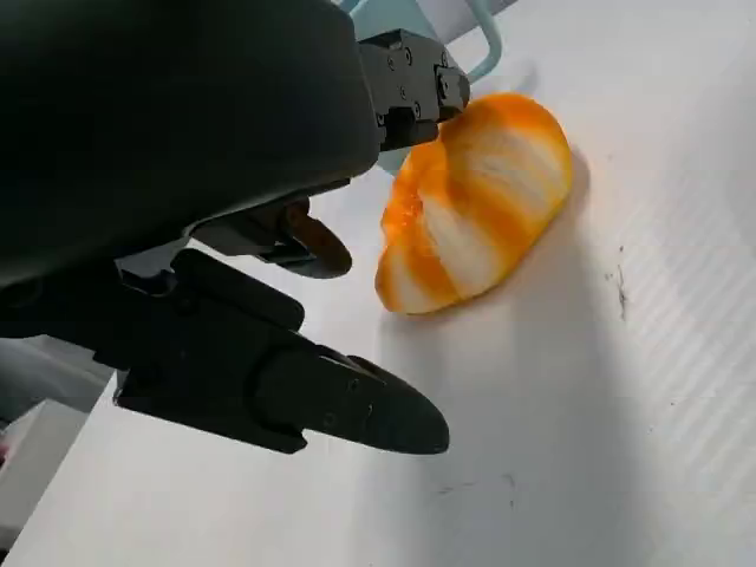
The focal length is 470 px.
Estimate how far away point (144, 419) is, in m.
0.38
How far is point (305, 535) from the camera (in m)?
0.18
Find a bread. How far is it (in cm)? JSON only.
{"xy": [478, 204], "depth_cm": 17.2}
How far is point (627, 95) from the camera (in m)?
0.21
